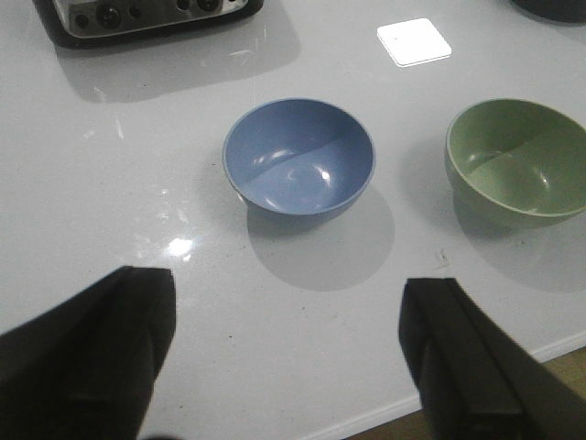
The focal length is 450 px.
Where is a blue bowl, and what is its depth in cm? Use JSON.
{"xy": [299, 156], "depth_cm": 45.7}
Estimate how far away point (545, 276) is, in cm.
38.9
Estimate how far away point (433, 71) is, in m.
0.541
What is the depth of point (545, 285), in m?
0.384
